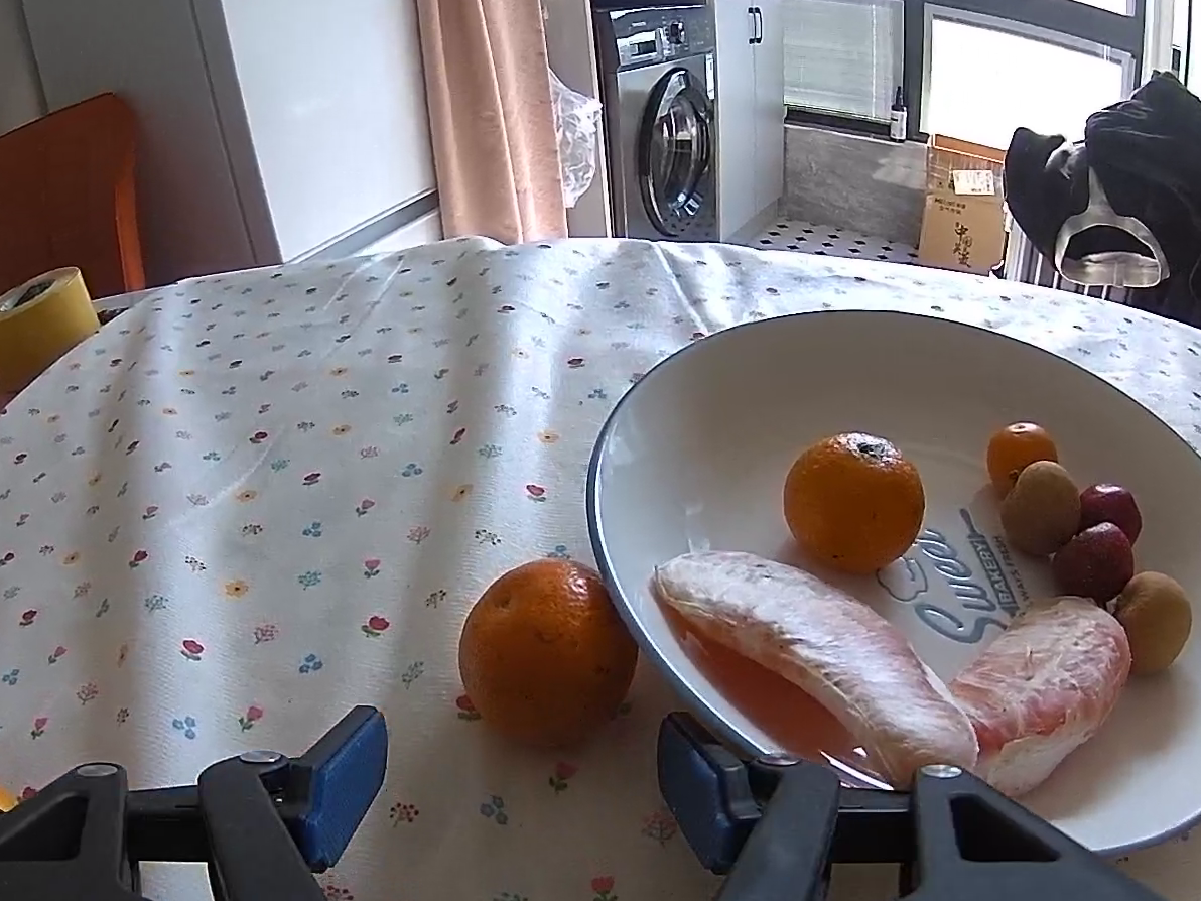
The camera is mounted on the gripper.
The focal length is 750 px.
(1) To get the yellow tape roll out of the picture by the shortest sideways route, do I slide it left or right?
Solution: left
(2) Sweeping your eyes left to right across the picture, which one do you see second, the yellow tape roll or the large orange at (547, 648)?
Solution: the large orange
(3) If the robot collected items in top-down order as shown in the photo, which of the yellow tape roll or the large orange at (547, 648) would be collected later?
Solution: the large orange
